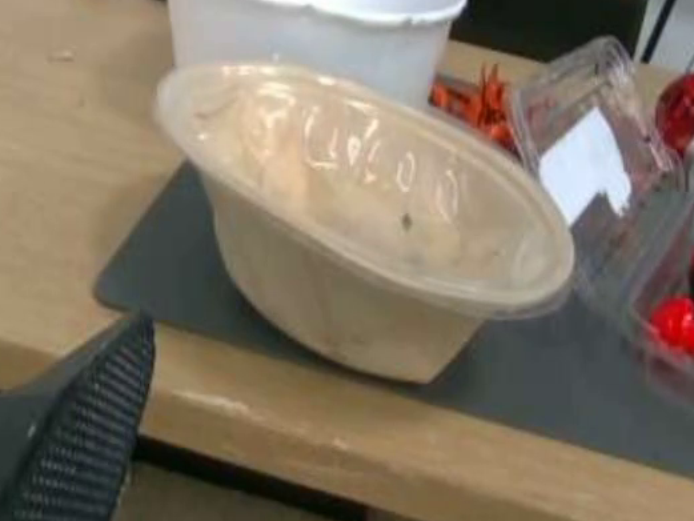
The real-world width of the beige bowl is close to 5.6 inches.
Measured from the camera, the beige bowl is 13.1 inches away.
